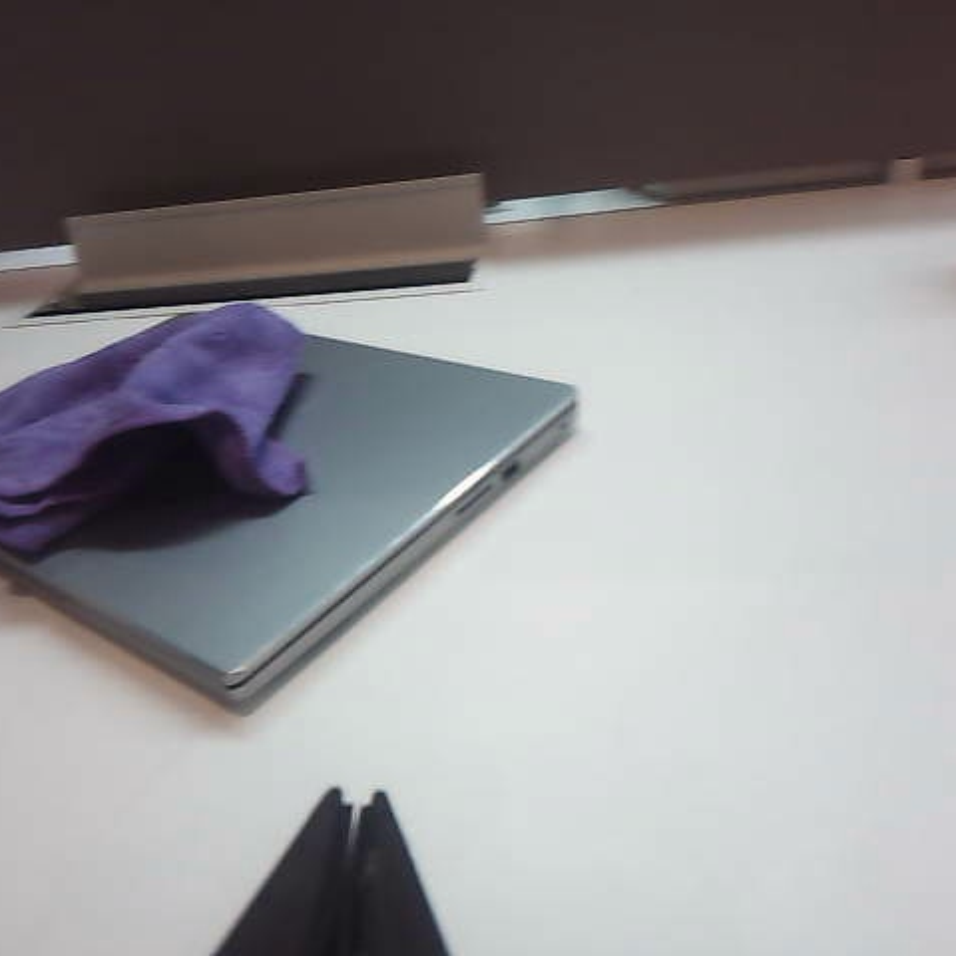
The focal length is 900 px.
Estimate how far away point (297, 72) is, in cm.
71.1
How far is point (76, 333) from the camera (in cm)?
69.5
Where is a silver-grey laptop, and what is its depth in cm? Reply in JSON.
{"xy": [222, 588], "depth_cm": 34.7}
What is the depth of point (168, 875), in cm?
26.4
